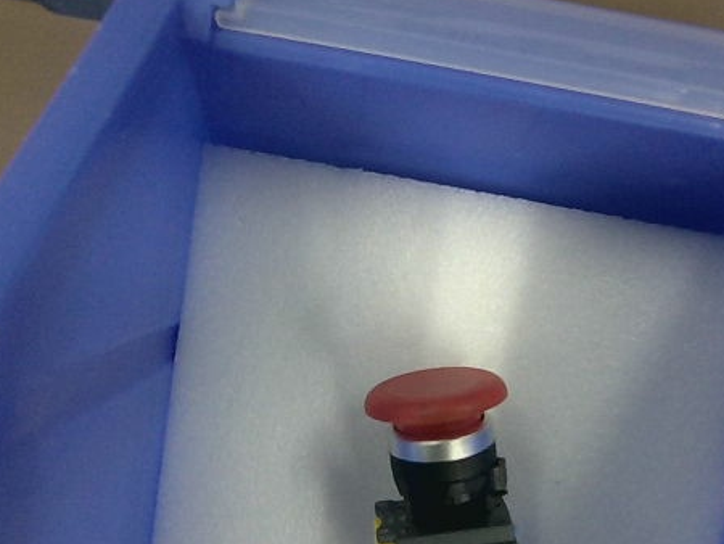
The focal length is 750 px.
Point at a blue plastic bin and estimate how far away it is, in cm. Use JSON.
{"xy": [37, 354], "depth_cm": 13.0}
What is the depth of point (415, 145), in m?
0.20
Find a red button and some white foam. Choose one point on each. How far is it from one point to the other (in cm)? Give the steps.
Red button: pixel (430, 404), depth ≈ 19.1 cm
White foam: pixel (338, 279), depth ≈ 22.1 cm
Difference in the image plane ≈ 4.3 cm
Depth difference = 22.1 - 19.1 = 3.0 cm
Straight-line distance = sqrt(difference in the image plane^2 + depth difference^2) = sqrt(4.3^2 + 3.0^2) = 5.2 cm
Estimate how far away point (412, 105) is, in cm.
18.8
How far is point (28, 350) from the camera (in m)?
0.13
